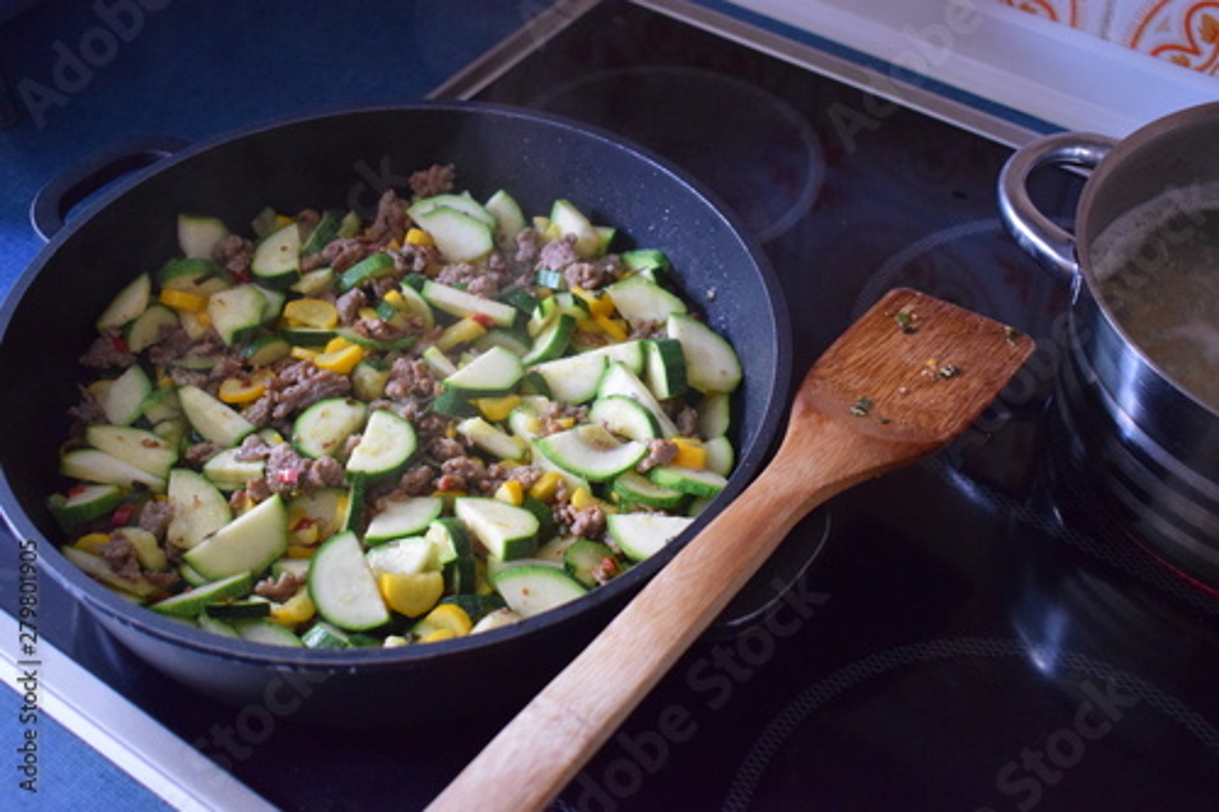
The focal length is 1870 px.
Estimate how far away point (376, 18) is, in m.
1.003
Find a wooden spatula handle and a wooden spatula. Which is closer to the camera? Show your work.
Wooden spatula handle: pixel (654, 627), depth ≈ 58.5 cm
Wooden spatula: pixel (815, 462), depth ≈ 64.8 cm
Depths: 58.5 < 64.8
Closer: wooden spatula handle
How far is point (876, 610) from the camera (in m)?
0.668
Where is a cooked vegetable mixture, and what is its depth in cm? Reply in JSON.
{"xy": [391, 420], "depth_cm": 70.6}
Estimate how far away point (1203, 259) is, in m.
0.694
